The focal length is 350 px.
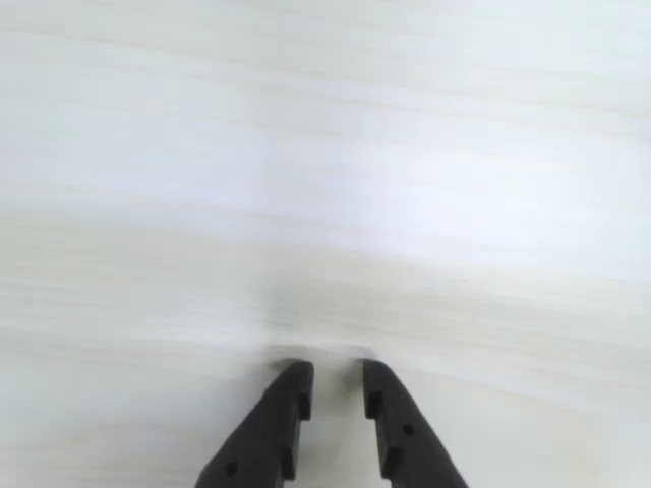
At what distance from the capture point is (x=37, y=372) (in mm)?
127

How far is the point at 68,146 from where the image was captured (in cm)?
12.5

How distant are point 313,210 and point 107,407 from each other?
4.03 inches

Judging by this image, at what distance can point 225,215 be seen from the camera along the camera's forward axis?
12.5 centimetres

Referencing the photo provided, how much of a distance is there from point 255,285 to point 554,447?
0.403 feet

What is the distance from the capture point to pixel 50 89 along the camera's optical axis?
12.5 cm

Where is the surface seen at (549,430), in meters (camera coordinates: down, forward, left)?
(0.059, 0.127, -0.091)

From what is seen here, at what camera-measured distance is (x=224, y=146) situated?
0.410 ft

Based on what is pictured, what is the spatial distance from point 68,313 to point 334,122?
116 mm

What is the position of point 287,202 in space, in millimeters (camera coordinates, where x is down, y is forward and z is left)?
(-23, 125, 3)

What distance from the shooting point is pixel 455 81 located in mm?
124

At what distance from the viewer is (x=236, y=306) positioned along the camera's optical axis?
0.126 meters

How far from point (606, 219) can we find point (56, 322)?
199 millimetres

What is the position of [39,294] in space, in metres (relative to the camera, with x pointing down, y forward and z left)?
(0.010, 0.126, 0.092)

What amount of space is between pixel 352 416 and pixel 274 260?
63mm

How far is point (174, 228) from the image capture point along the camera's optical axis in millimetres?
125

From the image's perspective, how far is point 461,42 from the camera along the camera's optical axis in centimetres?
12.4

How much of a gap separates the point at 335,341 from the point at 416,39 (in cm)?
11.0
